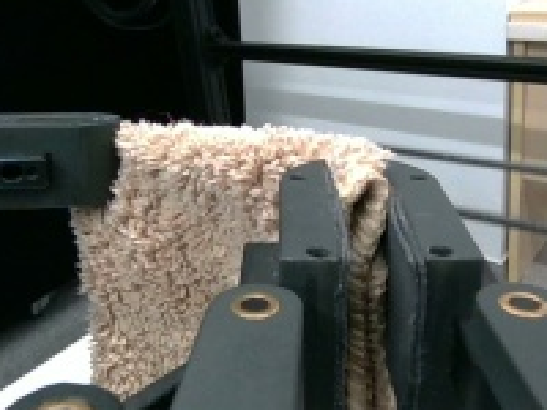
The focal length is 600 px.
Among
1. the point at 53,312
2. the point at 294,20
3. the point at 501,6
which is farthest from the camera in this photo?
the point at 53,312

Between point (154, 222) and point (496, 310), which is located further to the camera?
point (154, 222)

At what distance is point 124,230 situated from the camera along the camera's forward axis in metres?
0.174

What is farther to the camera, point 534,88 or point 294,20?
point 294,20

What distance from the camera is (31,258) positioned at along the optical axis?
1.719 meters

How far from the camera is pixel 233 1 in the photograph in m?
1.511

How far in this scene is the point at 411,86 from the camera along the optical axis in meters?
1.499

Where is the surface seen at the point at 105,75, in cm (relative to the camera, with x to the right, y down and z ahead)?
(-42.8, -33.5, 152.6)

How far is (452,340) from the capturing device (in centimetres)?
7.9

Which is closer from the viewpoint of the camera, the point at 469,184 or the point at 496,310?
the point at 496,310

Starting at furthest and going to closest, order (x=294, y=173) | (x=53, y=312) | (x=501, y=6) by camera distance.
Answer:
(x=53, y=312), (x=501, y=6), (x=294, y=173)

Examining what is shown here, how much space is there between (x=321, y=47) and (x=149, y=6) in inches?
20.43

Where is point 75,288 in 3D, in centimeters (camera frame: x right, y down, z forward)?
(-61.1, 25.6, 188.8)

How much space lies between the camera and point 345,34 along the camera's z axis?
155.2 centimetres

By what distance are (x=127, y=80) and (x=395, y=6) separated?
2.366 ft

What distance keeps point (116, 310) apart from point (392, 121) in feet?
4.808

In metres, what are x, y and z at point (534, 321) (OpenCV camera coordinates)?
(0.029, 0.013, 0.065)

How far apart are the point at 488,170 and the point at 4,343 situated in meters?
1.406

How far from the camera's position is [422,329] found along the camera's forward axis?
7.9 cm

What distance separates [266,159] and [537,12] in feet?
4.251

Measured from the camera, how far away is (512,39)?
1.273 meters

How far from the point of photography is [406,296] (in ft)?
0.269

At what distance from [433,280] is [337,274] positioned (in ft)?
0.041
